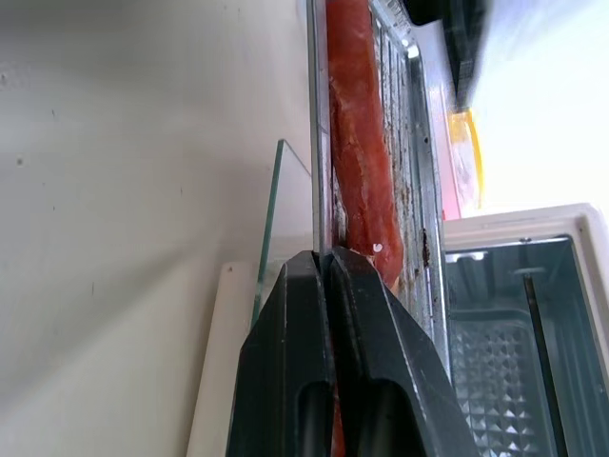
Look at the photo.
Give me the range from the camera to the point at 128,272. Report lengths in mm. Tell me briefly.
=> About 153 mm from the camera.
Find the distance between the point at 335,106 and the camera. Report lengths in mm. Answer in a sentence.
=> The camera is 107 mm from the point at 335,106.
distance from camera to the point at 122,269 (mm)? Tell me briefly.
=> Roughly 151 mm from the viewpoint.
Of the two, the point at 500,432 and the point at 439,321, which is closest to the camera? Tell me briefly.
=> the point at 439,321
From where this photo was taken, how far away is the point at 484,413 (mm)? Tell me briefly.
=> Maybe 354 mm.
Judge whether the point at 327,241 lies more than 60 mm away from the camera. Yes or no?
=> Yes.
